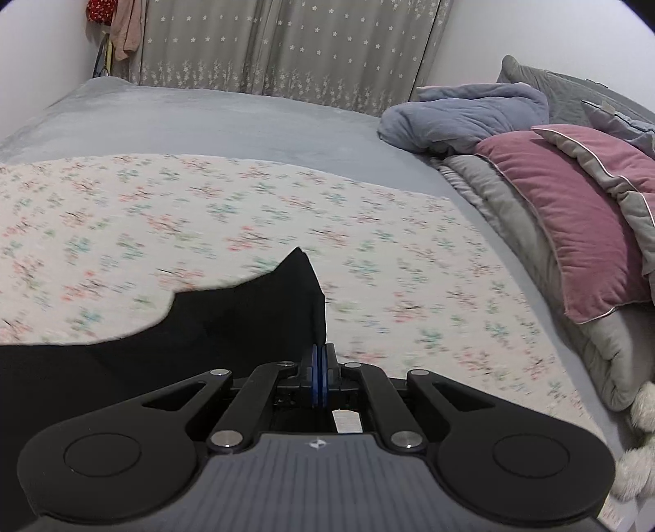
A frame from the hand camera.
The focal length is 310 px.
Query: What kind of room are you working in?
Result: A bedroom
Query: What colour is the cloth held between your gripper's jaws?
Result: Black
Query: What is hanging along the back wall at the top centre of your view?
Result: A patterned curtain
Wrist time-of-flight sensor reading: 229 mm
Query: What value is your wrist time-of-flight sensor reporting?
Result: My wrist time-of-flight sensor is reporting 229 mm.
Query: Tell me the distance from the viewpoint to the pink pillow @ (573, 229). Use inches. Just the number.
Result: 13.8
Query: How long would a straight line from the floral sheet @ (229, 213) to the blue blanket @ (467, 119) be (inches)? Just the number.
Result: 29.7
